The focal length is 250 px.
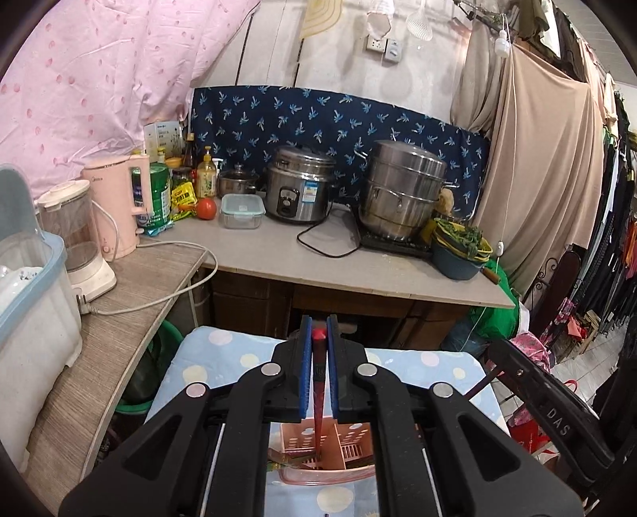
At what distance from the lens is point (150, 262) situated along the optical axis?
0.49 m

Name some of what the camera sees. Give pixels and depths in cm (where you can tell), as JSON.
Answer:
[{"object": "rice cooker", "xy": [301, 185], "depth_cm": 79.9}, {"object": "red chopstick", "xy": [317, 402]}, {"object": "counter", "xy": [312, 270], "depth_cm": 65.6}, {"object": "dish bin", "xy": [28, 318]}, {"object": "pink perforated utensil basket", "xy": [331, 473]}]

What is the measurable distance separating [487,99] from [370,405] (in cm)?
134.4

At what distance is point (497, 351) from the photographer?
143 millimetres

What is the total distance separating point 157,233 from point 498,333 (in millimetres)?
1361

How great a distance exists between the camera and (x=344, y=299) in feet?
2.53

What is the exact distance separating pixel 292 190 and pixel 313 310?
1.403 ft

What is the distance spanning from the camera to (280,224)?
86.9 cm

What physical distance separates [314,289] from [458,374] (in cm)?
48.0

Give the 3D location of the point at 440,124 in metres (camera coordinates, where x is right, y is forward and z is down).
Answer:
(0.564, 0.916, -0.623)

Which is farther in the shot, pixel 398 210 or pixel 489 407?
pixel 398 210

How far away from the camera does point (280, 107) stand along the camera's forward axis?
905mm

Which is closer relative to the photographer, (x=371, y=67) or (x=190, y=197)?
(x=190, y=197)

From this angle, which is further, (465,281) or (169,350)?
(465,281)

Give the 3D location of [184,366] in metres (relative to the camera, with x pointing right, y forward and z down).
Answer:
(-0.247, 0.366, 0.199)

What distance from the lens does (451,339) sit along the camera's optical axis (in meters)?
1.00

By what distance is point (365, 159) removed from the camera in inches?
40.65

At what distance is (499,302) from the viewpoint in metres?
0.70
